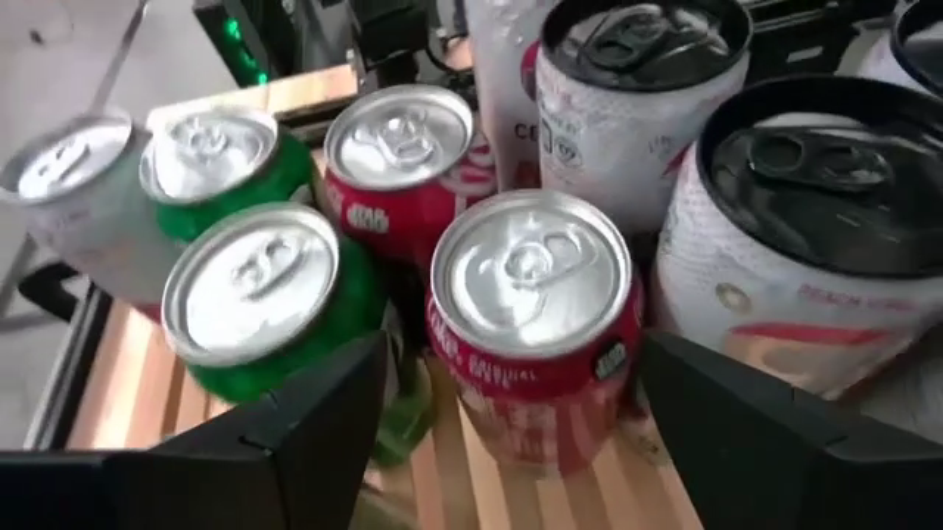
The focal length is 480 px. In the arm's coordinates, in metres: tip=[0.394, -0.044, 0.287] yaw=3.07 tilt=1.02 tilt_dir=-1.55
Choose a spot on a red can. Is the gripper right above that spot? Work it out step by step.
Red can: pixel (532, 318)
Where the gripper would land: (518, 352)
Error right in the image ≈ 0.003 m
Error up in the image ≈ 0.007 m
Image right, in the arm's axes = (cos(yaw), sin(yaw)) = (cos(3.07), sin(3.07)) = (-0.997, 0.072)
Image up, in the arm's axes = (-sin(yaw), cos(yaw)) = (-0.072, -0.997)
Move = error right × image right + error up × image up = 0.003 × (-0.997, 0.072) + 0.007 × (-0.072, -0.997) = (-0.003, -0.007) m
Goal = tip + move = (0.394, -0.044) + (-0.003, -0.007) = (0.391, -0.051) m
Distance to move = √((-0.003)² + (-0.007)²) = 0.008 m
Lined up (within 0.02 m)? 0.008 < 0.02, so yes
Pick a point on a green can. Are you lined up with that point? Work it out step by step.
Green can: pixel (260, 295)
Where the gripper would land: (518, 352)
Error right in the image ≈ -0.073 m
Error up in the image ≈ 0.026 m
Image right, in the arm's axes = (cos(yaw), sin(yaw)) = (cos(3.07), sin(3.07)) = (-0.997, 0.072)
Image up, in the arm's axes = (-sin(yaw), cos(yaw)) = (-0.072, -0.997)
Move = error right × image right + error up × image up = -0.073 × (-0.997, 0.072) + 0.026 × (-0.072, -0.997) = (0.071, -0.031) m
Goal = tip + move = (0.394, -0.044) + (0.071, -0.031) = (0.465, -0.075) m
Distance to move = √(0.071² + (-0.031)²) = 0.077 m
Lined up (within 0.02 m)? 0.077 ≥ 0.02, so no
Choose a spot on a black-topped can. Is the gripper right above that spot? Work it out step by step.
Black-topped can: pixel (825, 221)
Where the gripper would land: (518, 352)
Error right in the image ≈ 0.059 m
Error up in the image ≈ 0.007 m
Image right, in the arm's axes = (cos(yaw), sin(yaw)) = (cos(3.07), sin(3.07)) = (-0.997, 0.072)
Image up, in the arm's axes = (-sin(yaw), cos(yaw)) = (-0.072, -0.997)
Move = error right × image right + error up × image up = 0.059 × (-0.997, 0.072) + 0.007 × (-0.072, -0.997) = (-0.059, -0.003) m
Goal = tip + move = (0.394, -0.044) + (-0.059, -0.003) = (0.335, -0.047) m
Distance to move = √((-0.059)² + (-0.003)²) = 0.059 m
Lined up (within 0.02 m)? 0.059 ≥ 0.02, so no
